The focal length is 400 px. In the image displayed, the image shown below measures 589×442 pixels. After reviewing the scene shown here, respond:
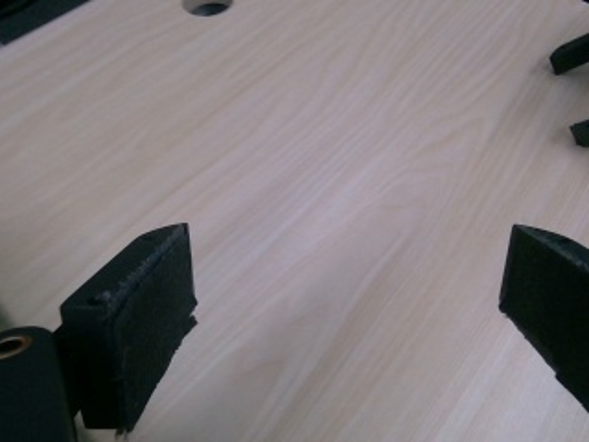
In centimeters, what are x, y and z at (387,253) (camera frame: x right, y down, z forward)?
(6.1, 2.1, 25.7)

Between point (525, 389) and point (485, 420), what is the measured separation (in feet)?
0.100

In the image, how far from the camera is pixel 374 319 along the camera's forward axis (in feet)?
0.777

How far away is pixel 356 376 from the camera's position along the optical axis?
0.222 m

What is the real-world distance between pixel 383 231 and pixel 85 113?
0.823 ft

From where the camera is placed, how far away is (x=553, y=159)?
293 mm

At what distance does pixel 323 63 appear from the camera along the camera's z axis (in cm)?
34.6

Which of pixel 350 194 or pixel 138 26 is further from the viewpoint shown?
pixel 138 26

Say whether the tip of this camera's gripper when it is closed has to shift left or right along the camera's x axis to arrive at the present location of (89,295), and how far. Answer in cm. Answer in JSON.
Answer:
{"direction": "left", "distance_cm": 4.9}

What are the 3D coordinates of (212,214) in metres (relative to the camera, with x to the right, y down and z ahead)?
(-0.055, -0.004, 0.275)

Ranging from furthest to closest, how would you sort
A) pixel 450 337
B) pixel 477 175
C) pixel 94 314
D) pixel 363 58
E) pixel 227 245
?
pixel 363 58
pixel 477 175
pixel 227 245
pixel 450 337
pixel 94 314

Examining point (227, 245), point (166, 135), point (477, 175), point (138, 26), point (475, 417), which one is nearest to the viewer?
point (475, 417)

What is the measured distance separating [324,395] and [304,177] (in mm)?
145

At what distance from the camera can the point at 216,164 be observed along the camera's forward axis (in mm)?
295

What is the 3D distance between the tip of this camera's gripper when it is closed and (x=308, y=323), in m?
0.136

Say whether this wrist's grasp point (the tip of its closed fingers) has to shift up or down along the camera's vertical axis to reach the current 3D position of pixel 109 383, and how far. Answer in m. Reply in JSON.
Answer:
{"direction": "down", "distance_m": 0.020}

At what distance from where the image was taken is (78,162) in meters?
0.298

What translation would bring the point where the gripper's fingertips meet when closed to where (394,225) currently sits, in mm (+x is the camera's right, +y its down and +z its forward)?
(53, -3, 156)

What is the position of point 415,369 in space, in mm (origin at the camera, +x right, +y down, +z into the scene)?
(69, 84, 223)

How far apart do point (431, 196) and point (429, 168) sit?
24mm

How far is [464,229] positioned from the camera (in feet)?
0.870

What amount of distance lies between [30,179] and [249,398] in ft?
0.726

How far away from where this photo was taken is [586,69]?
340 millimetres

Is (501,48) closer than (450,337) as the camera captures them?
No

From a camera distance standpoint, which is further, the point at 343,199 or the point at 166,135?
the point at 166,135

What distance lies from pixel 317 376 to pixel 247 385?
3.9 centimetres

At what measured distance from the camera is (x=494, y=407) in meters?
0.212
